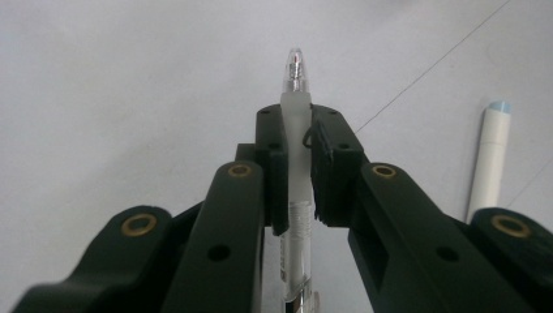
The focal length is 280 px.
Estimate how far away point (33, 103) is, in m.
0.15
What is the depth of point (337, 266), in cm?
15.3
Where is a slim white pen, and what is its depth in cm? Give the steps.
Position in the image: (494, 134)
Edges: (477, 160), (503, 165)
Size in pixels = √((503 - 477)² + (165 - 160)²) = 26 px
Physical size ≈ 1.5 cm
Depth = focal length × physical size / size in pixels = 280 × 1.5 / 26 = 16.2 cm
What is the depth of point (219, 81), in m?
0.16
